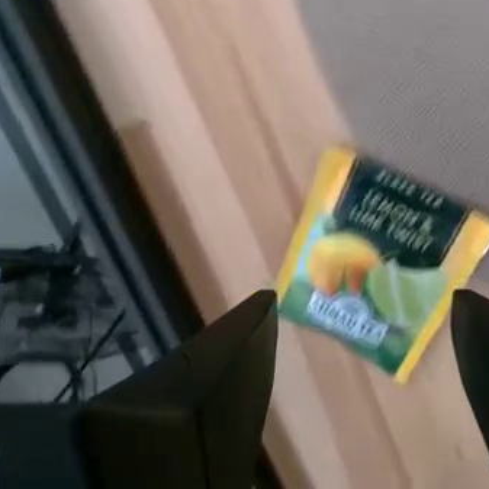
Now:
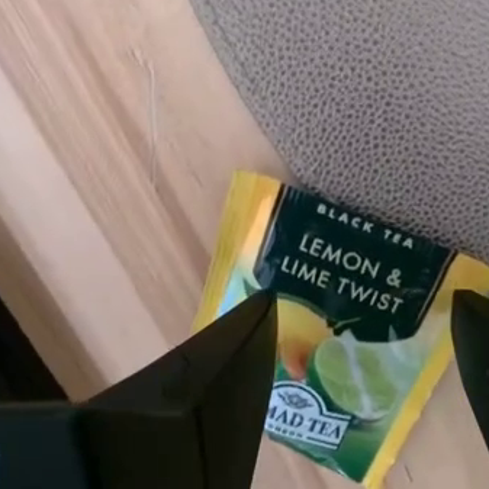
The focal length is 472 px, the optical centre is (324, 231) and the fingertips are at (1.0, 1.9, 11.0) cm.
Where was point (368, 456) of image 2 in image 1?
[400, 356]
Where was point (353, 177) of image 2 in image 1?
[403, 150]
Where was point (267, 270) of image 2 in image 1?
[341, 215]
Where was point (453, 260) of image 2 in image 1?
[468, 215]
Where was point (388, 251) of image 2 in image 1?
[424, 207]
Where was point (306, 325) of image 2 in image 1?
[363, 255]
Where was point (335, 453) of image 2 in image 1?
[377, 350]
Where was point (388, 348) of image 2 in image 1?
[419, 278]
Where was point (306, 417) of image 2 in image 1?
[358, 321]
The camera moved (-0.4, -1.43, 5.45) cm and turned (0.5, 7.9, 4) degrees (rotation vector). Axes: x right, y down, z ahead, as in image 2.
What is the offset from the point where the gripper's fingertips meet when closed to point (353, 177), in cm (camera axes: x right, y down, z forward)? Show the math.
Same point in image 1: (403, 150)
Lens distortion: small
Without the rotation = (403, 150) rotated by (-0.5, -7.9, -4) degrees = (332, 152)
Shift in y = 152 - 177 = -25 px
Pixels from centre = 152 - 231 = -79 px
Depth = (focal length × move down - pixels from centre × move ahead) / shift = (472 × (-1.43) - (-79) × 5.45) / (-25) = (-674.96 - (-430.55)) / (-25) = -244.41 / (-25) = 9.8 cm
Right of the camera = (x - centre x) × depth / focal length = (353 - 324) × 9.8 / 472 = 0.6 cm
Down from the camera = (y - centre y) × depth / focal length = (177 - 231) × 9.8 / 472 = -1.1 cm
From the fingertips = (right, down, depth) - fingertips = (0.6, -1.1, 9.8) - (1.0, 1.9, 11.0) = (-0.4, -3.0, -1.2) cm
Between the fingers? no
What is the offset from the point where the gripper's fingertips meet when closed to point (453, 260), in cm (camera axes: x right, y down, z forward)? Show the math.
Same point in image 1: (468, 215)
Lens distortion: small
Without the rotation = (468, 215) rotated by (-0.5, -7.9, -4) degrees = (398, 212)
Shift in x = 398 - 453 = -55 px
Pixels from centre = 398 - 324 = 74 px
Depth = (focal length × move right - pixels from centre × move ahead) / shift = (472 × (-0.4) - 74 × 5.45) / (-55) = (-188.8 - 403.3) / (-55) = -592.1 / (-55) = 10.8 cm
Right of the camera = (x - centre x) × depth / focal length = (453 - 324) × 10.8 / 472 = 3.0 cm
Down from the camera = (y - centre y) × depth / focal length = (260 - 231) × 10.8 / 472 = 0.7 cm
From the fingertips = (right, down, depth) - fingertips = (3.0, 0.7, 10.8) - (1.0, 1.9, 11.0) = (2.0, -1.2, -0.2) cm
Between the fingers? maybe
